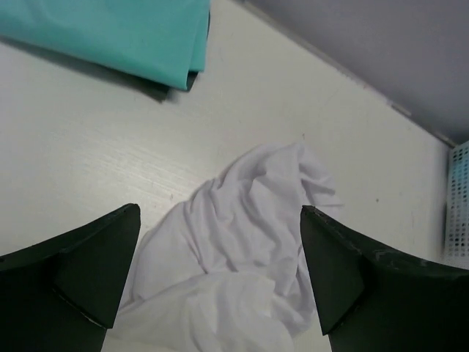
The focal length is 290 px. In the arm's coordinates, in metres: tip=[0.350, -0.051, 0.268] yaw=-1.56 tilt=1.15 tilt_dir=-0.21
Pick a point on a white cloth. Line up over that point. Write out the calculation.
White cloth: pixel (218, 282)
Spot straight below the gripper: (139, 227)
Gap right in the picture ~ 0.111 m
Gap up in the picture ~ -0.073 m
Picture right, in the arm's axes = (cos(yaw), sin(yaw)) = (cos(-1.56), sin(-1.56)) = (0.011, -1.000)
Picture up, in the arm's axes = (-sin(yaw), cos(yaw)) = (1.000, 0.011)
Move = gap right * picture right + gap up * picture up = 0.111 * (0.011, -1.000) + (-0.073) * (1.000, 0.011) = (-0.072, -0.112) m
Target = tip + move = (0.350, -0.051) + (-0.072, -0.112) = (0.278, -0.163) m
Distance to move = sqrt((-0.072)**2 + (-0.112)**2) = 0.133 m
Lined up before the move (within 0.02 m)? 0.133 >= 0.02, so no
